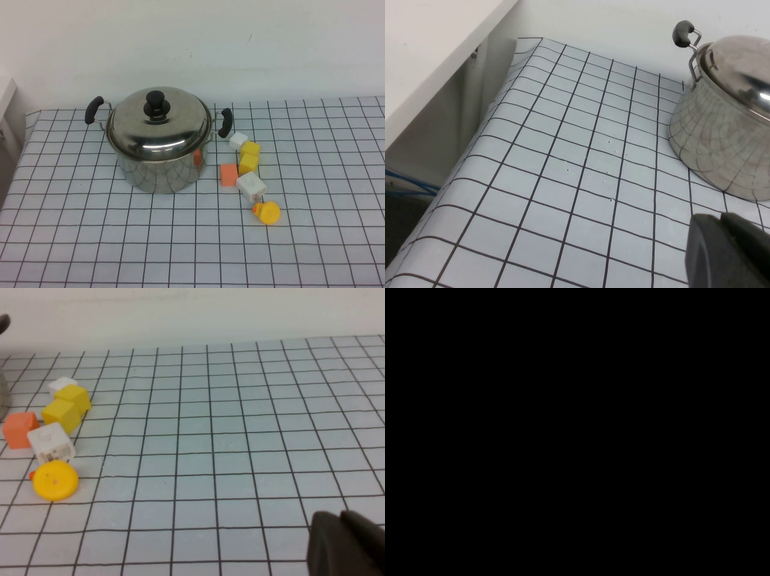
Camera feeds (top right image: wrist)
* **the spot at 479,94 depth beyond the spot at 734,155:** 32.0cm
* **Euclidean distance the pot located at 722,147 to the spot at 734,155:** 1.8cm
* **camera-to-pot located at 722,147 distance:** 48.0cm
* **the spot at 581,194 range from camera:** 44.0cm
